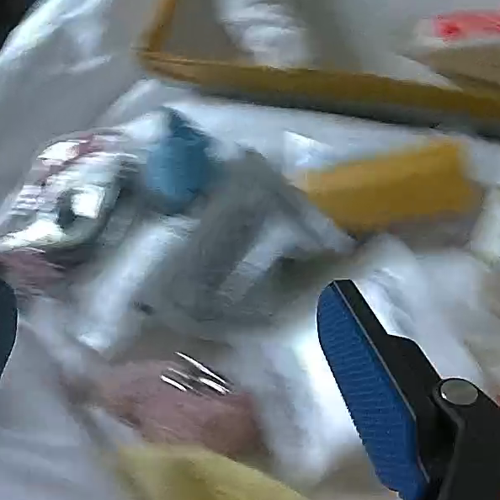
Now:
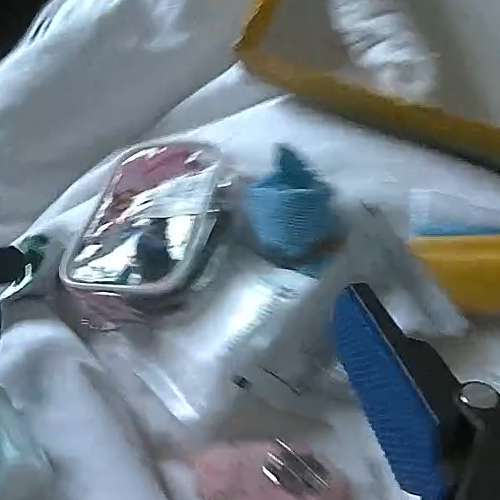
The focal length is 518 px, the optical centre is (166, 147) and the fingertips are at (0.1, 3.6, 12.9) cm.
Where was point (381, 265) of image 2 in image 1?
[264, 199]
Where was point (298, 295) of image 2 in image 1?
[186, 227]
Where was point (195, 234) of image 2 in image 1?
[102, 201]
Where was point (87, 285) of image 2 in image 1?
[12, 251]
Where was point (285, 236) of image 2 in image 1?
[173, 184]
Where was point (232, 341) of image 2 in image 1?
[136, 279]
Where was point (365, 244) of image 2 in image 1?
[247, 183]
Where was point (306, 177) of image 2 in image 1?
[188, 132]
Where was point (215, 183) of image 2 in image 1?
[120, 157]
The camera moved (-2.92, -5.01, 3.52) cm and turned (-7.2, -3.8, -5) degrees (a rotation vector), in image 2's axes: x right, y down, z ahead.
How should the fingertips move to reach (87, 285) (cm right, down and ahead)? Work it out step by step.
In image 1: (12, 251)
Lens distortion: small
Without the rotation = (12, 251) rotated by (7.2, 3.8, 5) degrees = (45, 172)
Shift in y = 172 - 285 = -113 px
Pixels from centre = 172 - 147 = 25 px
Depth = (focal length * move down - pixels from centre * move ahead) / shift = (518 * (-5.01) - 25 * 3.52) / (-113) = (-2595.18 - 88) / (-113) = -2683.18 / (-113) = 23.7 cm
Right of the camera: about -3.7 cm
Down from the camera: about 6.6 cm
Offset = (right, down, depth) - fingertips = (-3.7, 6.6, 23.7) - (0.1, 3.6, 12.9) = (-3.8, 3.0, 10.8) cm
Between the fingers? no
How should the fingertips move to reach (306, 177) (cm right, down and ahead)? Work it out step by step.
In image 1: (188, 132)
Lens distortion: small
Without the rotation = (188, 132) rotated by (7.2, 3.8, 5) degrees = (227, 70)
Shift in y = 70 - 177 = -107 px
Pixels from centre = 70 - 147 = -77 px
Depth = (focal length * move down - pixels from centre * move ahead) / shift = (518 * (-5.01) - (-77) * 3.52) / (-107) = (-2595.18 - (-271.04)) / (-107) = -2324.14 / (-107) = 21.7 cm
Right of the camera: about 6.1 cm
Down from the camera: about 1.3 cm
Offset = (right, down, depth) - fingertips = (6.1, 1.3, 21.7) - (0.1, 3.6, 12.9) = (6.0, -2.3, 8.8) cm
Between the fingers? no
